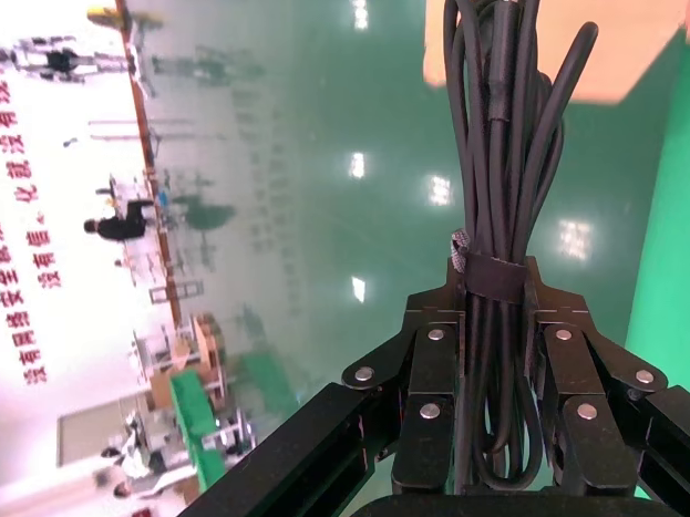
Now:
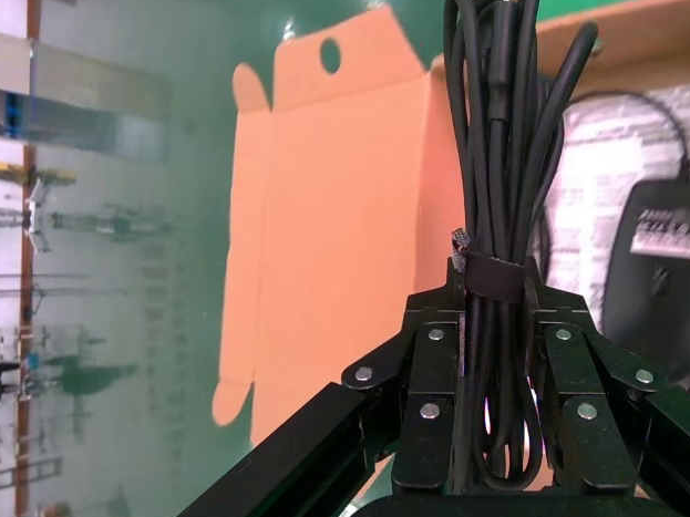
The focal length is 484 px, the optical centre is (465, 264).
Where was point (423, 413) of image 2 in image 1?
on the gripper
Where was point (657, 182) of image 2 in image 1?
out of view
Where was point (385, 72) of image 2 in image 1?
out of view
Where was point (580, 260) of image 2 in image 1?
out of view
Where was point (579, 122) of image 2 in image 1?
out of view
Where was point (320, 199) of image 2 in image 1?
out of view
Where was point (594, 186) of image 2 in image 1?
out of view
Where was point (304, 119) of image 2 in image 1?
out of view
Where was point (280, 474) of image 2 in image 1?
on the gripper
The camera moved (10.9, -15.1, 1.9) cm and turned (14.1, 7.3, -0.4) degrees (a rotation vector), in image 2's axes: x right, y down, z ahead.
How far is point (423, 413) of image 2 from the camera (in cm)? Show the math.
In image 1: it moves with the camera, so can't triangulate
Estimated depth: about 9.4 cm
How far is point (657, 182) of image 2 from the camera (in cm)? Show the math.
In image 1: out of view, so can't triangulate
Estimated depth: about 23.2 cm
